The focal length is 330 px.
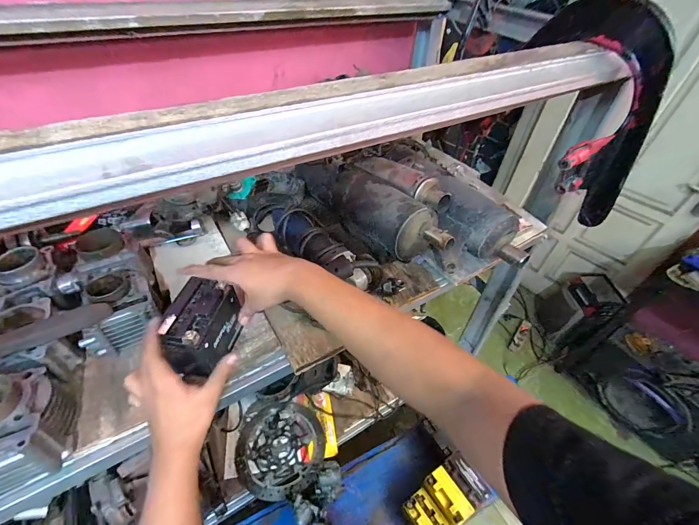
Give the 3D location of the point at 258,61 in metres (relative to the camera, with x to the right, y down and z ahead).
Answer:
(-0.222, -0.488, 0.794)

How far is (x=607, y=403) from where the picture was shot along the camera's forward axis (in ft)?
4.783

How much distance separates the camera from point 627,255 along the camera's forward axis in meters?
1.464

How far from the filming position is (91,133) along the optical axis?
0.726 feet

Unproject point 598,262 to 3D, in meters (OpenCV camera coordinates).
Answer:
(1.213, -0.001, 1.588)

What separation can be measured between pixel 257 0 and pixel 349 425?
3.584 ft

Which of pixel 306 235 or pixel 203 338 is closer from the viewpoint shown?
pixel 203 338

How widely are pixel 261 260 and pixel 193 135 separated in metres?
0.235

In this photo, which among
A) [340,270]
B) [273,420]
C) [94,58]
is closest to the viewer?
[340,270]

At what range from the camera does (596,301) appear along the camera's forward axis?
4.959 feet

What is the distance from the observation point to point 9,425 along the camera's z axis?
0.376 meters

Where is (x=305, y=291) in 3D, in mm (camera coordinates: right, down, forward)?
(-56, 38, 418)

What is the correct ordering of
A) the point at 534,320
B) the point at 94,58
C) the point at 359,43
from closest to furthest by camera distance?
the point at 94,58 → the point at 359,43 → the point at 534,320

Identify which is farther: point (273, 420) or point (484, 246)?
point (273, 420)

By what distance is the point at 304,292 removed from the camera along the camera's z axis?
41.8 centimetres

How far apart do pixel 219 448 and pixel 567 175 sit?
1.077 m

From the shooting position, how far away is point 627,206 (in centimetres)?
142.2

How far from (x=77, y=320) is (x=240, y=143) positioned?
1.381ft

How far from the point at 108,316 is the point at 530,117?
1.837 meters

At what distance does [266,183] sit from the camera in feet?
2.843

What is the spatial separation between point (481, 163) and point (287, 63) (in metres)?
1.471

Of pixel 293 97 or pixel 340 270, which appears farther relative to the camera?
pixel 340 270

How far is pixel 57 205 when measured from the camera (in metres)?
0.207
